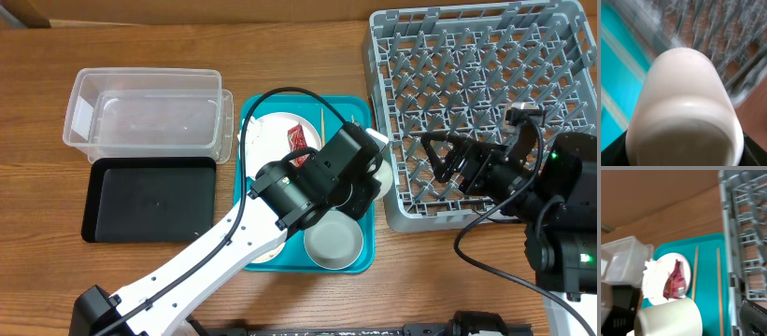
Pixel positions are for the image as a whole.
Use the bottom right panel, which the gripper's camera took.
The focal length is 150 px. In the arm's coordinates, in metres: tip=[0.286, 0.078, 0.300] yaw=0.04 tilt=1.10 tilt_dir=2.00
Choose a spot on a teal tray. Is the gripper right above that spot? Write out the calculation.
Teal tray: at (709, 262)
Spot straight below the gripper: (757, 331)
Error right in the picture ≈ -0.081 m
Error up in the picture ≈ 0.183 m
Picture right, in the arm's axes = (cos(yaw), sin(yaw)) = (cos(0.04), sin(0.04)) = (0.999, 0.040)
Picture up, in the arm's axes = (-sin(yaw), cos(yaw)) = (-0.040, 0.999)
Move = error right × picture right + error up × picture up = -0.081 × (0.999, 0.040) + 0.183 × (-0.040, 0.999) = (-0.088, 0.180) m
Target = tip + move = (0.286, 0.078) + (-0.088, 0.180) = (0.198, 0.258) m
Length of the move = √((-0.088)² + 0.180²) = 0.200 m
Lined up (within 0.02 m)? 0.200 ≥ 0.02, so no
